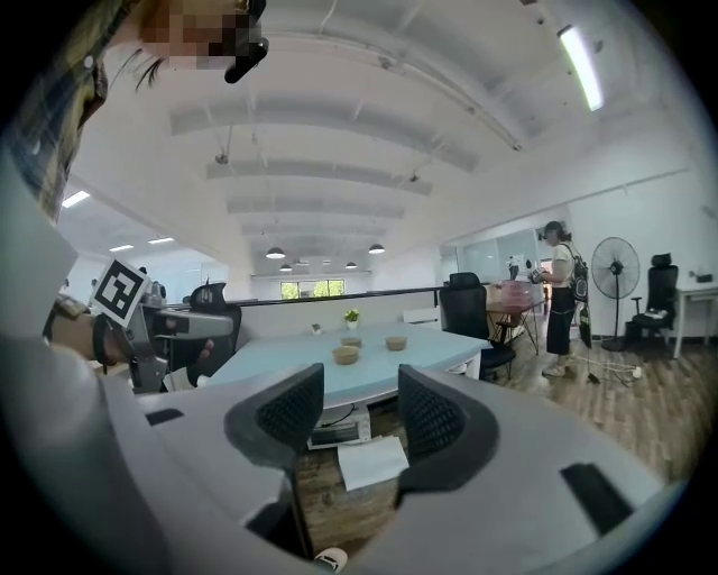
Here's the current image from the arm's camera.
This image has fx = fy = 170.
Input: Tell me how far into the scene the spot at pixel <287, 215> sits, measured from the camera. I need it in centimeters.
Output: 478.5 cm
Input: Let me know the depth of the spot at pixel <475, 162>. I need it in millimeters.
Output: 2821 mm
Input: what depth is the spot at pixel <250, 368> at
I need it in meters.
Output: 0.589 m
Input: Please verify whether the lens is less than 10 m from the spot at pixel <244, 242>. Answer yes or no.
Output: Yes
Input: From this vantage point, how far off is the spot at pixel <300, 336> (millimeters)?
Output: 1120 mm
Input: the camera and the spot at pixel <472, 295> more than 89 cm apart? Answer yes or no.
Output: Yes
